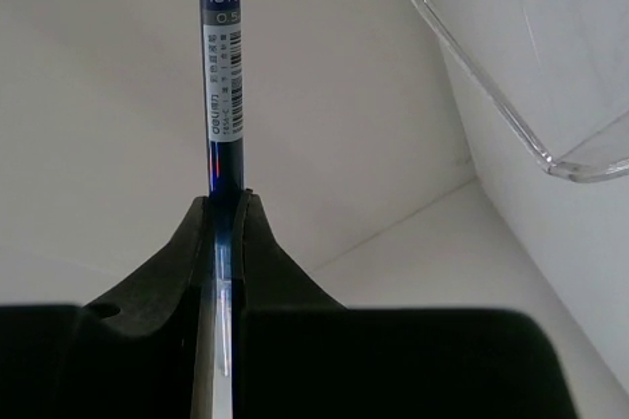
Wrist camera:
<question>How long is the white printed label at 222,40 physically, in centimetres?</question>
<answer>About 2.7 centimetres.</answer>
